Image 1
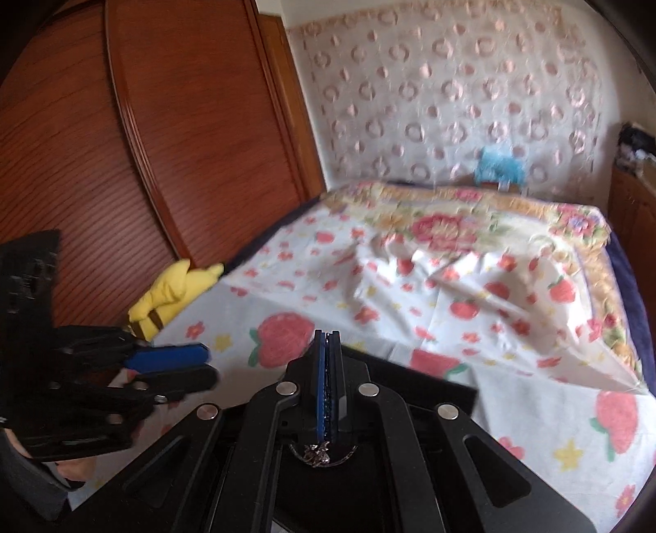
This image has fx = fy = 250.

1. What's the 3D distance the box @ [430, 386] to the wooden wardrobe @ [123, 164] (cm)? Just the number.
94.3
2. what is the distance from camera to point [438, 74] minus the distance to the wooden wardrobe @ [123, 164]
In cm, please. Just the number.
61.6
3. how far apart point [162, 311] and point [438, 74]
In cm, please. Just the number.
197.3
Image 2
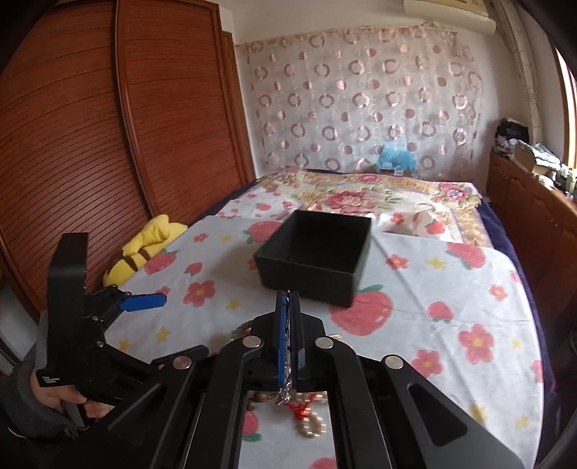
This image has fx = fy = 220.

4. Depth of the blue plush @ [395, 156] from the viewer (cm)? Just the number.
174.9
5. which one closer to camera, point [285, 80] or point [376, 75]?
point [376, 75]
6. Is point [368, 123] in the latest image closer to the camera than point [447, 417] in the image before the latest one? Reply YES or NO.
NO
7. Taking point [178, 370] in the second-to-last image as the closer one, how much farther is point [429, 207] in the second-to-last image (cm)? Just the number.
90.8
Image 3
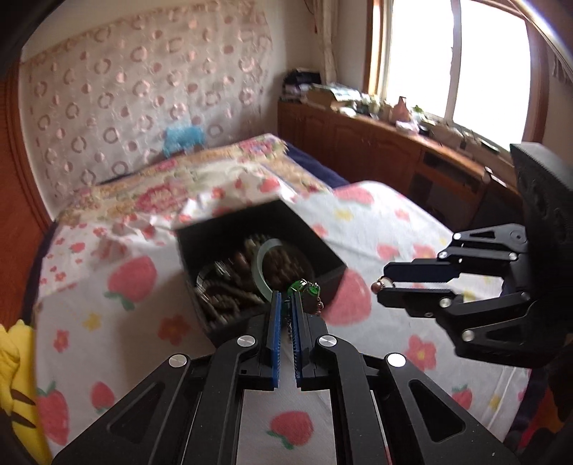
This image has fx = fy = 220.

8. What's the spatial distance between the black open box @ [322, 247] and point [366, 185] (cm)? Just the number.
27.8
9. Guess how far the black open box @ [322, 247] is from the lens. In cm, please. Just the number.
20.7
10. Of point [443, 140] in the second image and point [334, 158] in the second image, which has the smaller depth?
point [443, 140] in the second image
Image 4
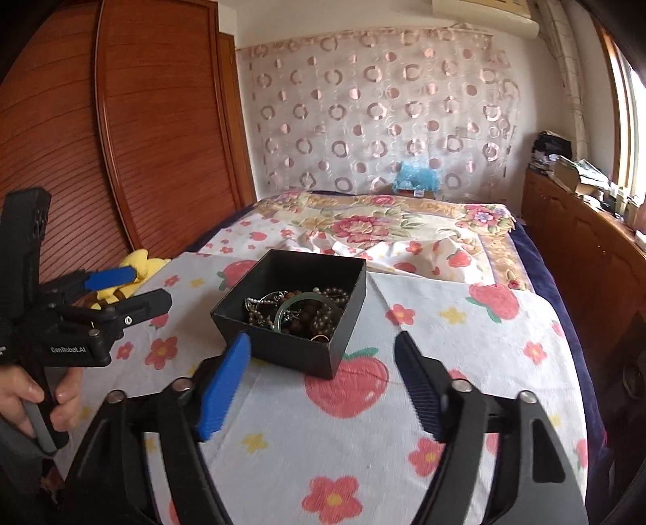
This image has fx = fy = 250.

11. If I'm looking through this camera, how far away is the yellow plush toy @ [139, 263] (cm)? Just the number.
56.6
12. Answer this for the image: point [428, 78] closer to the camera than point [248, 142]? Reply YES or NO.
YES
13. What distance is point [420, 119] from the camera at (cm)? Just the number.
155.9
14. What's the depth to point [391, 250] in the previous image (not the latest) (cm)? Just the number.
28.4
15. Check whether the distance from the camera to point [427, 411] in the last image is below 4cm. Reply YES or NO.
NO
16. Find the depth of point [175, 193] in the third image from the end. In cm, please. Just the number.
96.7
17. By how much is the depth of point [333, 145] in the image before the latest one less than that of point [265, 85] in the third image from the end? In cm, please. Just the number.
24.4
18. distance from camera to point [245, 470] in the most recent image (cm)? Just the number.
14.7
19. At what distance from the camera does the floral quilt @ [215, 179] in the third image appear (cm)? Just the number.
98.8
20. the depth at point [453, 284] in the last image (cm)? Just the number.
30.7
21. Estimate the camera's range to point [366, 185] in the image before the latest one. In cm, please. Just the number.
42.1
